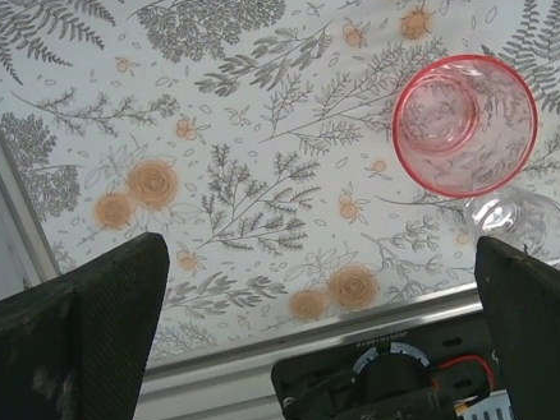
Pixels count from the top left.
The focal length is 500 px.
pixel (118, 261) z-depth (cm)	12.0
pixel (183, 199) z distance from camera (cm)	40.8
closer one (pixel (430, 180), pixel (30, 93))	pixel (430, 180)
